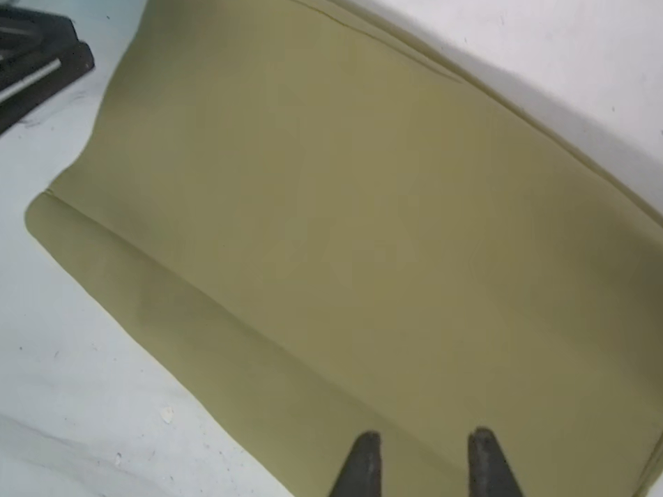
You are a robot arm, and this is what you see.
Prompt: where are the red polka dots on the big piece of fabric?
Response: there aren't any polka dots, the fabric is a plain olive-khaki colour.

Prompt: Between the olive-khaki skirt at column 353, row 205 and the point at column 503, row 332, which is at greater depth?
Response: olive-khaki skirt at column 353, row 205

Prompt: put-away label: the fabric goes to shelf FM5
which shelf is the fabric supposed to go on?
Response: shelf FM5

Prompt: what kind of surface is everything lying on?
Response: it's a whitish surface with some faint grey marks, a bit like marble.

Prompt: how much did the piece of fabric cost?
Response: can't tell that from the photo

